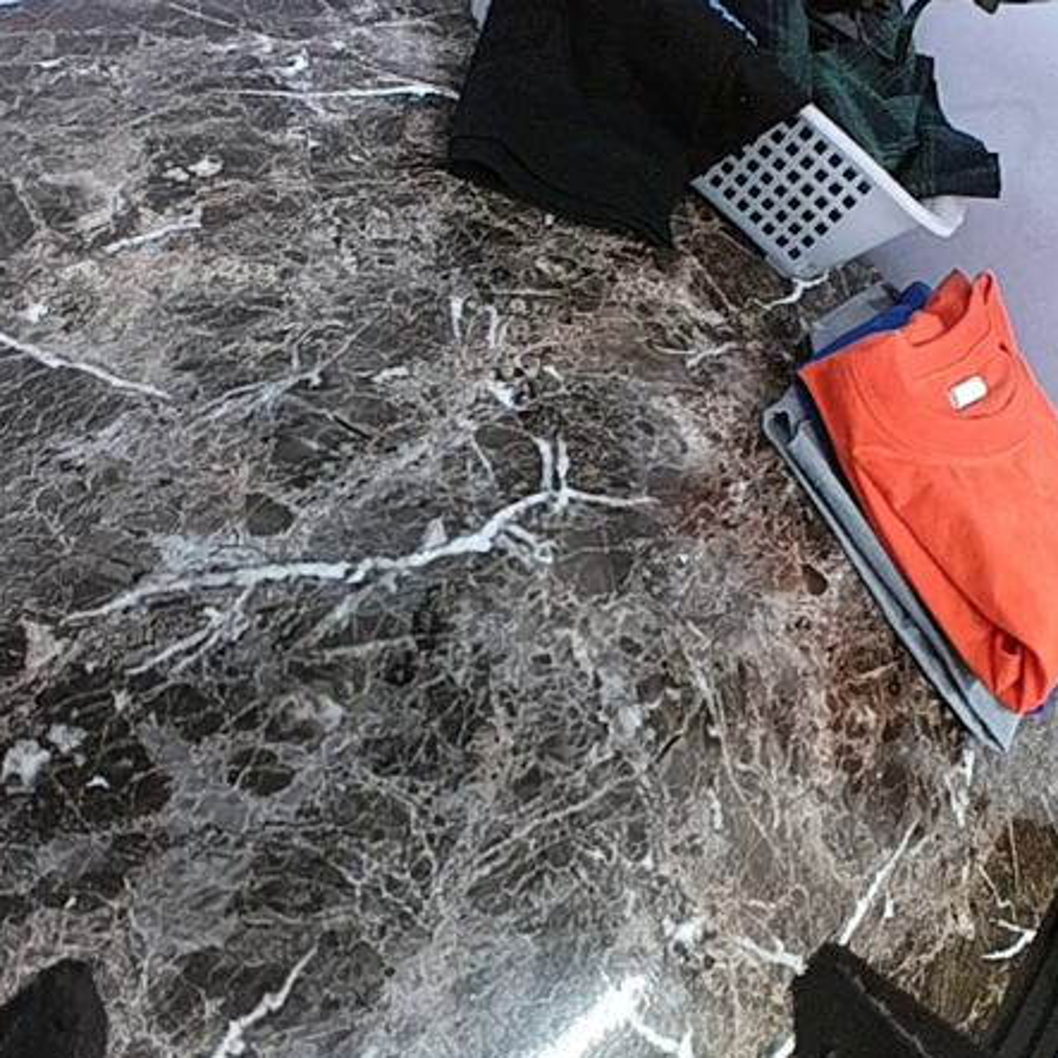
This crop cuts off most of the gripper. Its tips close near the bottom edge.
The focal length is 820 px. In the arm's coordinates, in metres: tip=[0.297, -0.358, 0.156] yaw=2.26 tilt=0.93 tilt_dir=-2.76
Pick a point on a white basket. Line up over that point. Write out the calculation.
White basket: at (801, 189)
Where the gripper would land: (262, 970)
Error right in the picture ≈ 0.245 m
Error up in the picture ≈ 0.366 m
Picture right, in the arm's axes = (cos(yaw), sin(yaw)) = (cos(2.26), sin(2.26)) = (-0.636, 0.772)
Picture up, in the arm's axes = (-sin(yaw), cos(yaw)) = (-0.772, -0.636)
Move = error right × picture right + error up × picture up = 0.245 × (-0.636, 0.772) + 0.366 × (-0.772, -0.636) = (-0.438, -0.044) m
New position = tip + move = (0.297, -0.358) + (-0.438, -0.044) = (-0.141, -0.402) m
Distance to move = √((-0.438)² + (-0.044)²) = 0.440 m
Lined up before the move (within 0.02 m)? 0.440 ≥ 0.02, so no
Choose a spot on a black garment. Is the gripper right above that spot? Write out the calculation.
Black garment: at (600, 106)
Where the gripper would land: (262, 970)
Error right in the picture ≈ 0.135 m
Error up in the picture ≈ 0.409 m
Picture right, in the arm's axes = (cos(yaw), sin(yaw)) = (cos(2.26), sin(2.26)) = (-0.636, 0.772)
Picture up, in the arm's axes = (-sin(yaw), cos(yaw)) = (-0.772, -0.636)
Move = error right × picture right + error up × picture up = 0.135 × (-0.636, 0.772) + 0.409 × (-0.772, -0.636) = (-0.402, -0.156) m
New position = tip + move = (0.297, -0.358) + (-0.402, -0.156) = (-0.105, -0.514) m
Distance to move = √((-0.402)² + (-0.156)²) = 0.431 m
Lined up (within 0.02 m)? 0.431 ≥ 0.02, so no
